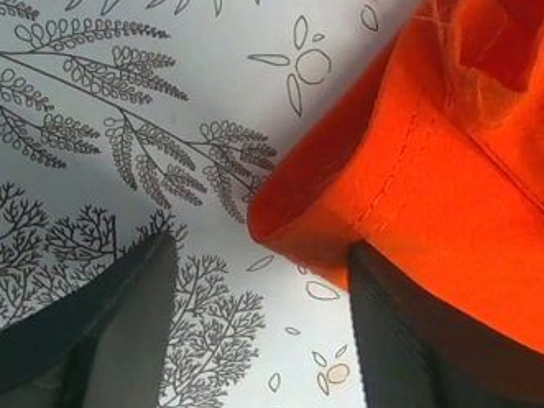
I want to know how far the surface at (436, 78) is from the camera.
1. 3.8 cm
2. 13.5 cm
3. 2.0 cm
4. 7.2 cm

2. 13.5 cm

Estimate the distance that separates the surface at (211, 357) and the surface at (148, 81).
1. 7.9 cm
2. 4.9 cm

1. 7.9 cm

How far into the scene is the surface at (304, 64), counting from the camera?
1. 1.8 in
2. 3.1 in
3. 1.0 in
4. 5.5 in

4. 5.5 in

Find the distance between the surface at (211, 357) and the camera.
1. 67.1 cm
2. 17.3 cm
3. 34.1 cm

2. 17.3 cm

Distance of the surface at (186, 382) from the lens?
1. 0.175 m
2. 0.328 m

1. 0.175 m

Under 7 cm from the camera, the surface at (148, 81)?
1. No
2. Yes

1. No

